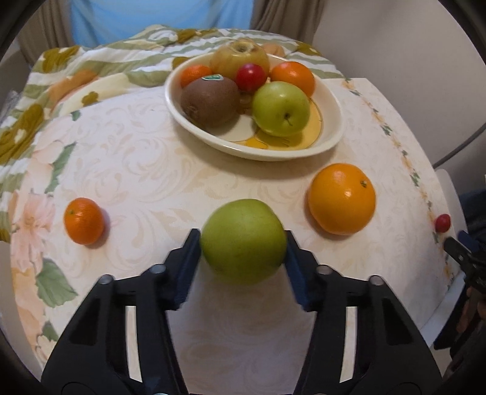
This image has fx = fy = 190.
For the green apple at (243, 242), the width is 2 in.
